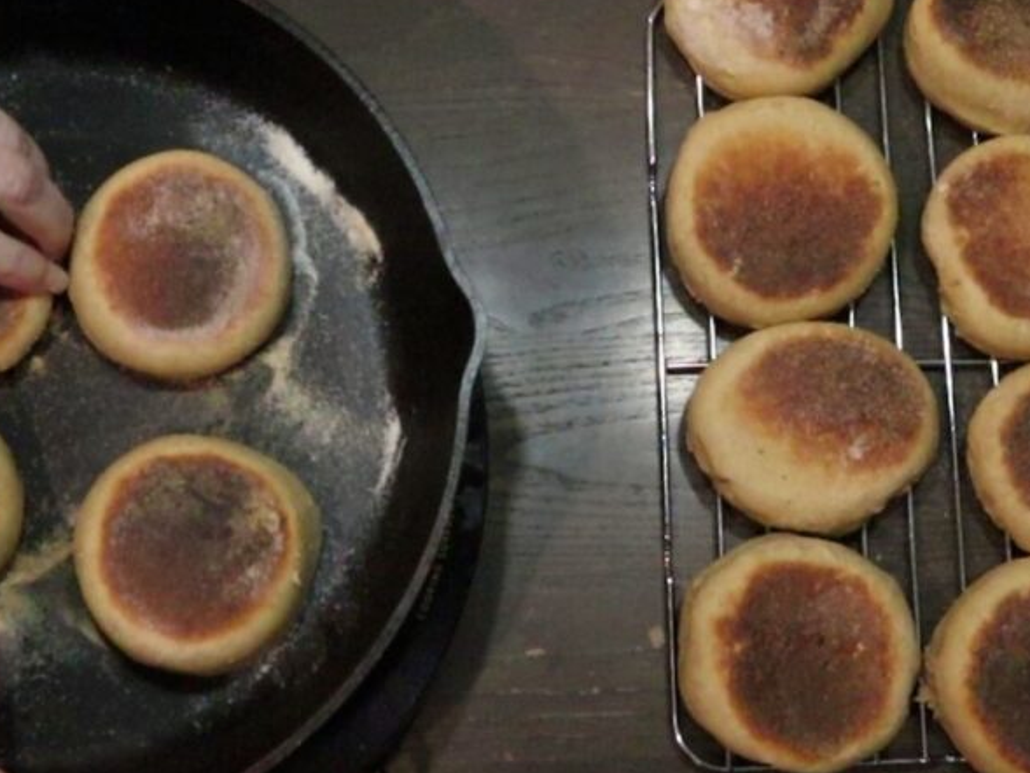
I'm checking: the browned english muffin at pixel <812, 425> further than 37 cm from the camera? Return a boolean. True
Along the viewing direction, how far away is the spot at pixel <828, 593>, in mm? That's 722 mm.
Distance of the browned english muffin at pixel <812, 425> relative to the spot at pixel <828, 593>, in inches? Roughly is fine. Close to 2 in.
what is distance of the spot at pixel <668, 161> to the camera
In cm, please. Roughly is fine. That's 79 cm.
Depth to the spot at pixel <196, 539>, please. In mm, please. Its depth is about 715 mm.
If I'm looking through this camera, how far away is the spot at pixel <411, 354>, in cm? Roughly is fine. Roughly 74 cm.
